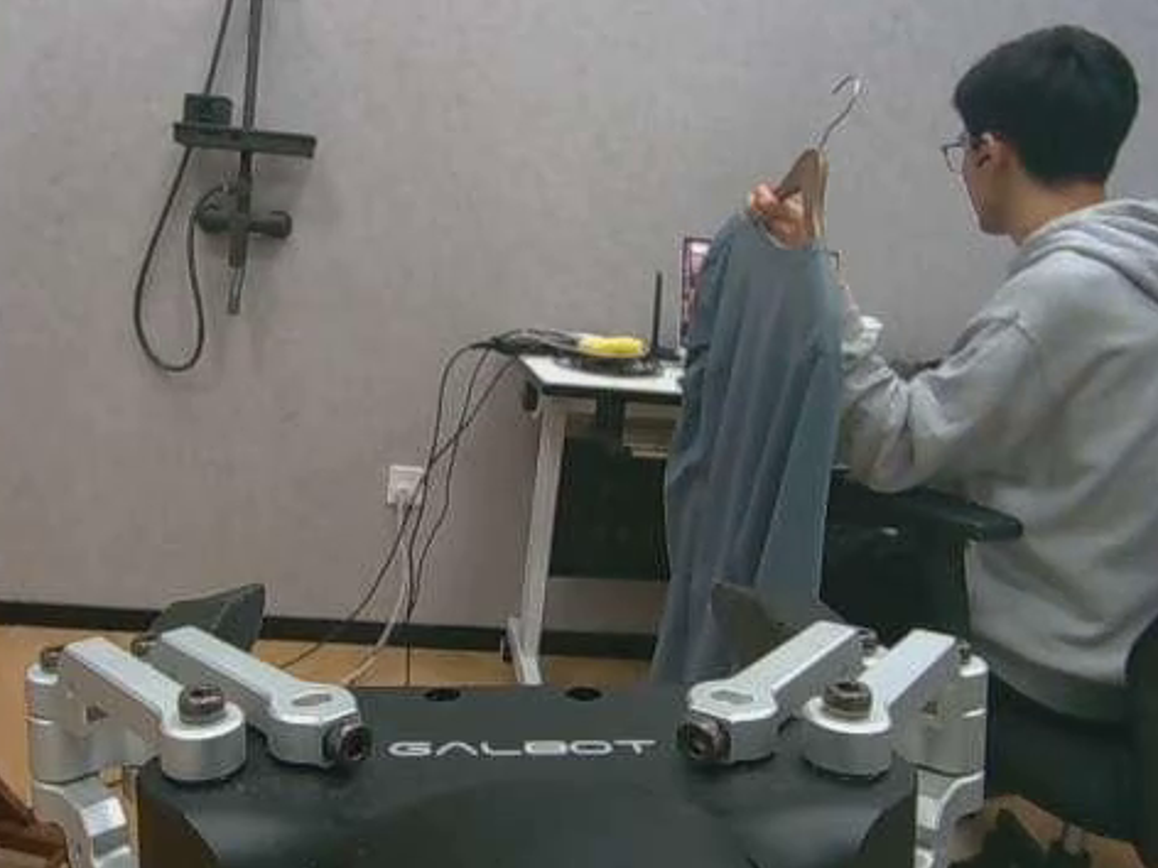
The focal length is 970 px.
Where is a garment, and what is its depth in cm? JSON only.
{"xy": [1070, 405], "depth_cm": 112.5}
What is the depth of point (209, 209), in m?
1.990
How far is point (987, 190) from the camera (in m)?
1.288
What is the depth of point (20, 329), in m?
2.053
